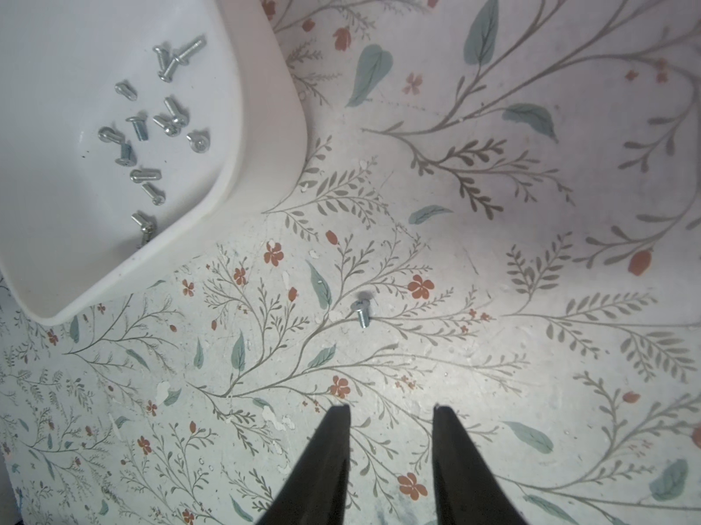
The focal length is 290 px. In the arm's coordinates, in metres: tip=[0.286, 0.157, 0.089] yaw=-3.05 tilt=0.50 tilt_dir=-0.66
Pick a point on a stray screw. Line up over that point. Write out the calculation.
Stray screw: at (362, 313)
Going straight down, the gripper lands at: (442, 333)
Gap right in the image: about -0.049 m
Gap up in the image: about 0.007 m
Image right, in the arm's axes = (cos(yaw), sin(yaw)) = (cos(-3.05), sin(-3.05)) = (-0.996, -0.091)
Image up, in the arm's axes = (-sin(yaw), cos(yaw)) = (0.091, -0.996)
Move = gap right * image right + gap up * image up = -0.049 * (-0.996, -0.091) + 0.007 * (0.091, -0.996) = (0.049, -0.003) m
New position = tip + move = (0.286, 0.157) + (0.049, -0.003) = (0.335, 0.154) m
Length of the move = sqrt(0.049^2 + (-0.003)^2) = 0.049 m
Already lined up (within 0.02 m)? 0.049 >= 0.02, so no
